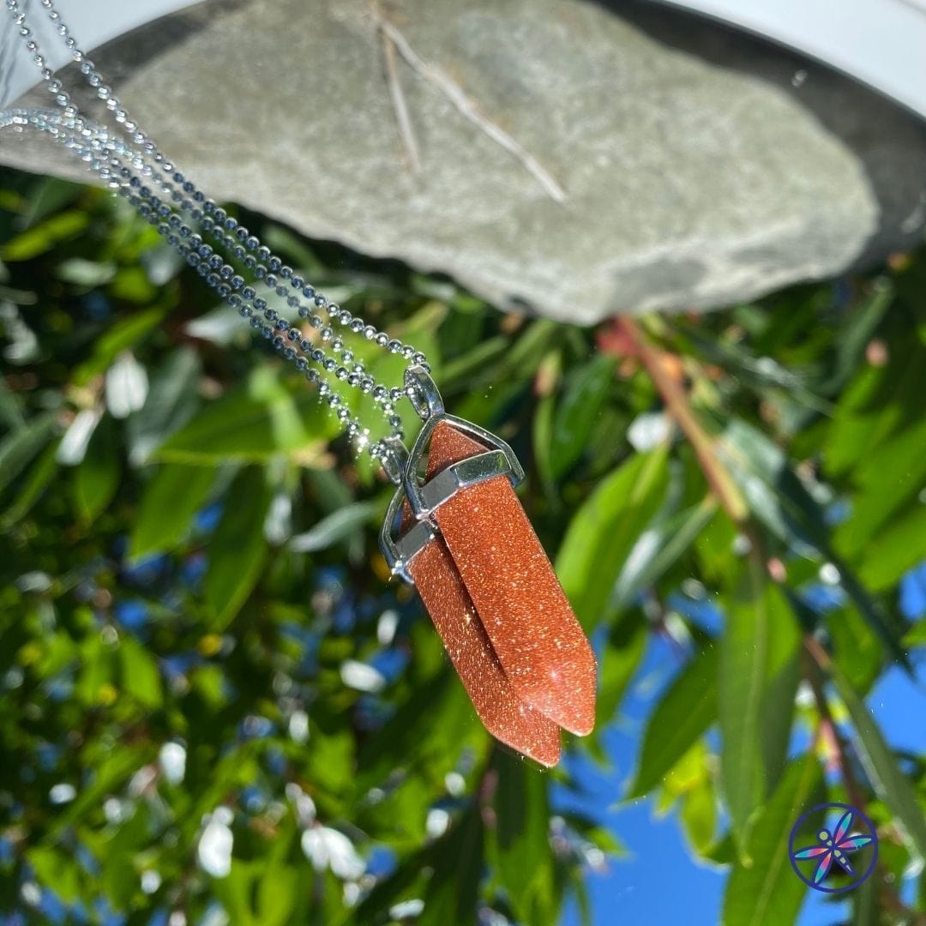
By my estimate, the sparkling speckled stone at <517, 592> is 5.5 in from the camera.
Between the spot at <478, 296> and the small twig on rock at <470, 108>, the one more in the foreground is the small twig on rock at <470, 108>.
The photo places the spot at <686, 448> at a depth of 7.8 in.
